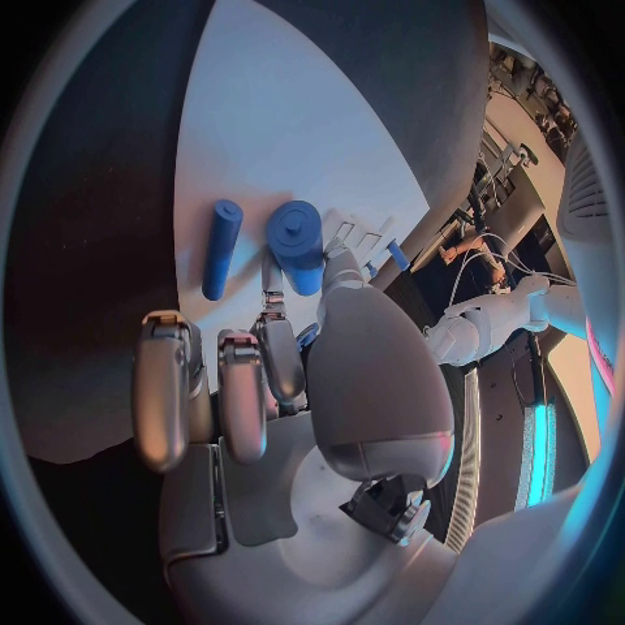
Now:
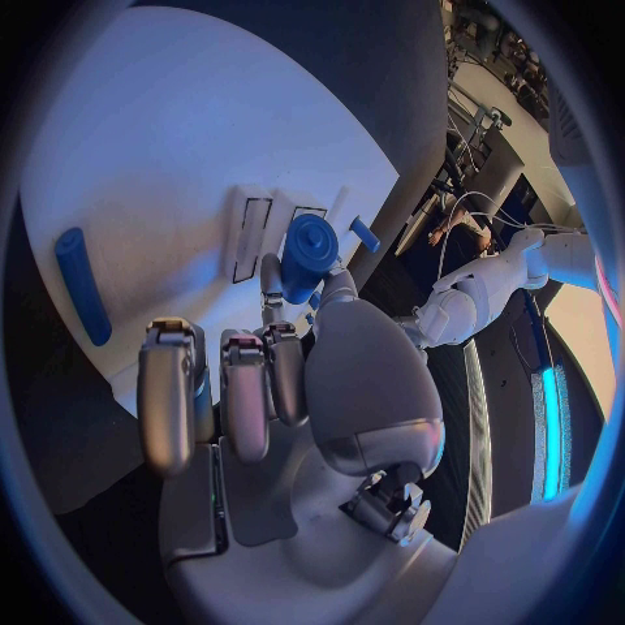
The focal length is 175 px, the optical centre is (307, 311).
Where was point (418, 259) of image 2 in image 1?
[432, 280]
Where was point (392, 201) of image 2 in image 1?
[420, 228]
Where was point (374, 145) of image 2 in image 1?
[417, 187]
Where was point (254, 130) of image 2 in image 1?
[354, 174]
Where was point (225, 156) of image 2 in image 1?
[334, 187]
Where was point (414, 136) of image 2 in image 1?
[447, 178]
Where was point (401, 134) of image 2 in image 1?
[438, 178]
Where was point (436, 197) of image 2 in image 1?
[457, 223]
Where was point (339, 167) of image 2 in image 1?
[391, 203]
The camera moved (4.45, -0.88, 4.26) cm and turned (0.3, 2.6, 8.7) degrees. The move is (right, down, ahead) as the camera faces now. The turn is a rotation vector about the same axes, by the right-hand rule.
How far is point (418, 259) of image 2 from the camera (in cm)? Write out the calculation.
Same point in image 1: (432, 280)
Lens distortion: too large to triangulate
Depth by eye ≈ 210.1 cm
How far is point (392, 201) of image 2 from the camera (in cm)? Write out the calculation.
Same point in image 1: (420, 228)
Lens distortion: too large to triangulate
Depth by eye ≈ 29.5 cm
